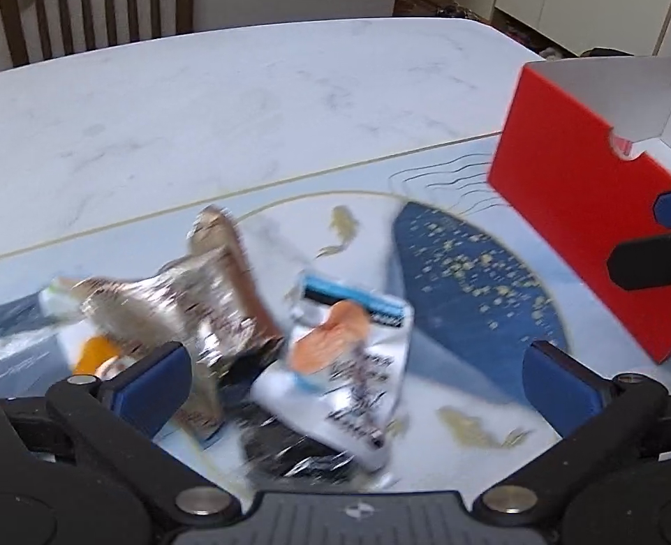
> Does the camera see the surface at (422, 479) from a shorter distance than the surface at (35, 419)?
no
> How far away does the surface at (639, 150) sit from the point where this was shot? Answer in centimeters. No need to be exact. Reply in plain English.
Looking through the camera, the surface at (639, 150) is about 48 cm away.
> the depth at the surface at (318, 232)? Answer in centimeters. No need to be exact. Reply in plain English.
As far as I can tell, the surface at (318, 232) is 36 cm from the camera.
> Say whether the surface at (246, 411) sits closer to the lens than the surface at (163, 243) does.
yes
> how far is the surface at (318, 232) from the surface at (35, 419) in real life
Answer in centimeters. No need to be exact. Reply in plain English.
The surface at (35, 419) and the surface at (318, 232) are 28 cm apart.
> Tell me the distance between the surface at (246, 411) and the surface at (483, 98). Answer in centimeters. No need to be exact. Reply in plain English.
The surface at (246, 411) and the surface at (483, 98) are 42 cm apart.
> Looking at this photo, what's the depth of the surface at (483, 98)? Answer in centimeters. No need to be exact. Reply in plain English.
The estimated depth of the surface at (483, 98) from the camera is 51 cm.
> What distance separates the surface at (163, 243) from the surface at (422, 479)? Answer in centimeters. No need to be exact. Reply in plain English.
The straight-line distance between the surface at (163, 243) and the surface at (422, 479) is 22 cm.
